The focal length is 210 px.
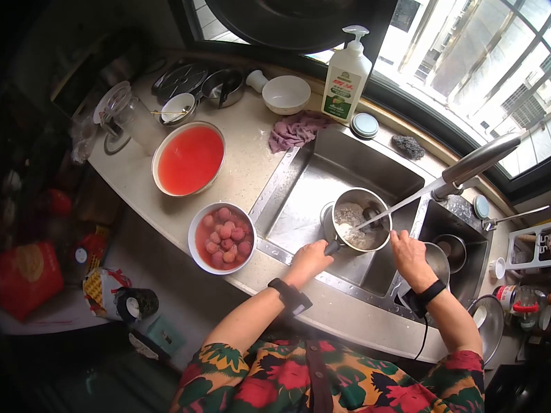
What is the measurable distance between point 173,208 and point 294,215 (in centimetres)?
37.3

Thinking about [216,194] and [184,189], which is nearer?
[184,189]

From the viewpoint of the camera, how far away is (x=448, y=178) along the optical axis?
0.752ft

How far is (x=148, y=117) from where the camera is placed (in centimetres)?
47.8

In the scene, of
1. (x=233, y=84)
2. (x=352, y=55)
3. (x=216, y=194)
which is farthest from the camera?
(x=233, y=84)

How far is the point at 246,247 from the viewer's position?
424mm

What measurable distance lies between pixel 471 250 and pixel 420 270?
43.8 cm

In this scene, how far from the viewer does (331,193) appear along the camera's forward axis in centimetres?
69.7

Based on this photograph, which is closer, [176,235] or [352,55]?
[352,55]

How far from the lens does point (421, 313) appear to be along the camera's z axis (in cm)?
31.2

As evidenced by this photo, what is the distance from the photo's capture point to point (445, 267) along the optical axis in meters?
0.526

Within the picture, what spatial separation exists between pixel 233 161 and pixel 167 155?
0.177m

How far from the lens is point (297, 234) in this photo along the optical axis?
668 mm

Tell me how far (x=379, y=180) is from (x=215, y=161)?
0.560 m

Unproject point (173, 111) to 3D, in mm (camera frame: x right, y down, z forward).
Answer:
(-339, -301, 575)

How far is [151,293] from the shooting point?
44.74 inches

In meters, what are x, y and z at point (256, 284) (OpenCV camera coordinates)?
(-0.047, 0.177, 0.456)

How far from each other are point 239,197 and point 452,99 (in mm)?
868

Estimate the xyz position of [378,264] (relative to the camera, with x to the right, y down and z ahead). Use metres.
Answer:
(0.333, 0.193, 0.616)

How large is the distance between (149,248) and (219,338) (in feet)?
3.608

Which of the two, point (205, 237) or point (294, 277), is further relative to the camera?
point (205, 237)

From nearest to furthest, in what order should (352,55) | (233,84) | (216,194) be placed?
(352,55), (216,194), (233,84)

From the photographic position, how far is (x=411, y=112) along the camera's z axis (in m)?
0.519
